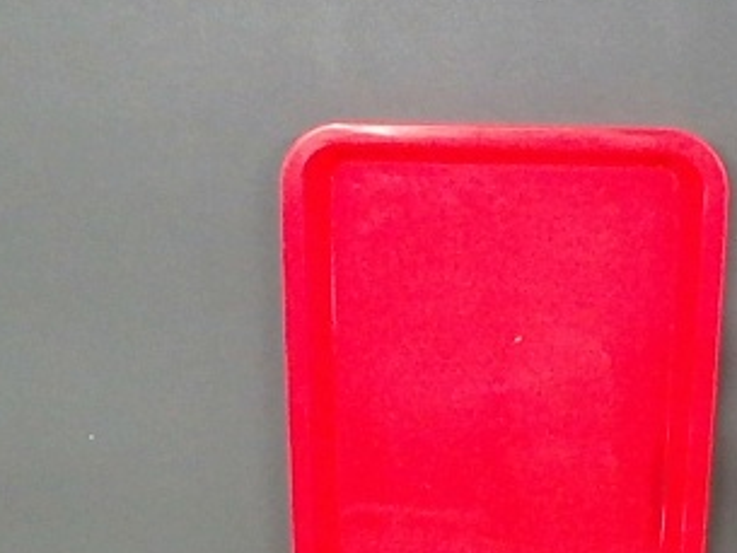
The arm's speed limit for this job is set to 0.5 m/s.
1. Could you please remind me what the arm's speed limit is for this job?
The arm's speed limit for this job is 0.5 m/s.
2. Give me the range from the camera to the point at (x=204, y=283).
Estimated at 63.1cm.
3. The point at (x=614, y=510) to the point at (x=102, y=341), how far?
approx 35.8cm
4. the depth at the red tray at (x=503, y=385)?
59.5cm, roughly.
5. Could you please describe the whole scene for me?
A bright red tray with rounded corners and a raised rim lies on a plain grey surface. Its lower end runs out of the frame, and the tray looks empty apart from a tiny pale speck. The rest of the surface is bare except for another small light speck on the left.
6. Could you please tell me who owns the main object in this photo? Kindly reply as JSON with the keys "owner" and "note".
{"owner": null, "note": "The photo doesn't show who owns it, so I can't tell."}
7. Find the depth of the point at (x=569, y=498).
About 59.8cm from the camera.
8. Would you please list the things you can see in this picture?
A red tray on a grey surface.
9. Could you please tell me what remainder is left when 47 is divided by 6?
Dividing 47 by 6 leaves a remainder of 5.
